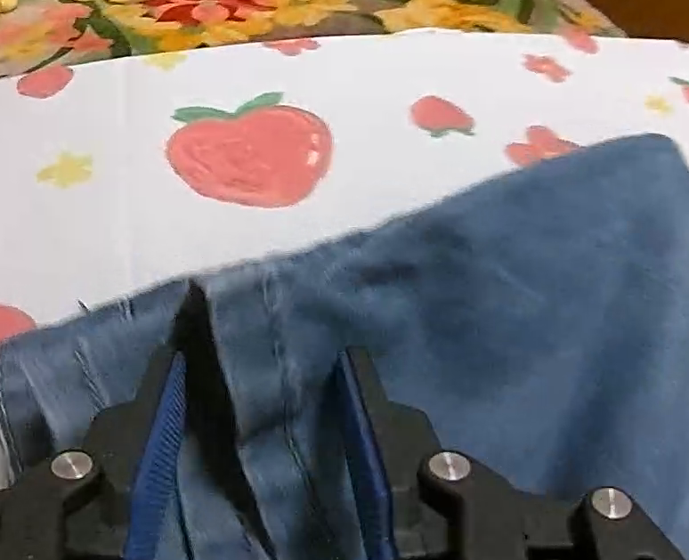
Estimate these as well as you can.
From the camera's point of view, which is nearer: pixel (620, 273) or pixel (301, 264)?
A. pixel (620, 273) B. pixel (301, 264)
B. pixel (301, 264)
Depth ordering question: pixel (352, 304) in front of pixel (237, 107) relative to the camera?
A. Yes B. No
A. Yes
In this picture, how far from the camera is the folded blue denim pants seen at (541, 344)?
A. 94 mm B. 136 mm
B. 136 mm
